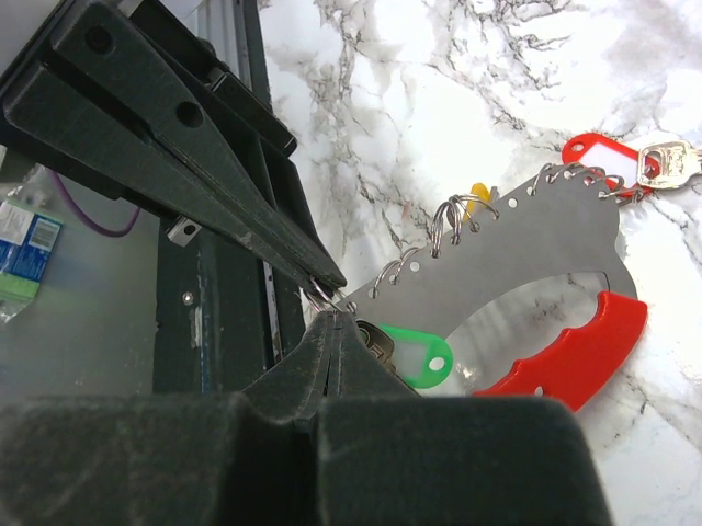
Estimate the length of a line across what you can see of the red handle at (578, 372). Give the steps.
Physical span ≈ 2.6 cm
Edge pixels: (554, 342), (595, 392)
Span in the image = √((595 - 554)² + (392 - 342)²) = 65 px
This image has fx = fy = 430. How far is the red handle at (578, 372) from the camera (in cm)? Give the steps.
Depth = focal length · physical span / span in the image = 430 · 2.6 / 65 = 17.2 cm
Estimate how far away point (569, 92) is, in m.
0.236
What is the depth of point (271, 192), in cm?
17.1
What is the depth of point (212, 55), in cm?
18.0
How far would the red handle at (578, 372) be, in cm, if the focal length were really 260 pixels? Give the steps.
Depth = focal length · physical span / span in the image = 260 · 2.6 / 65 = 10.4 cm
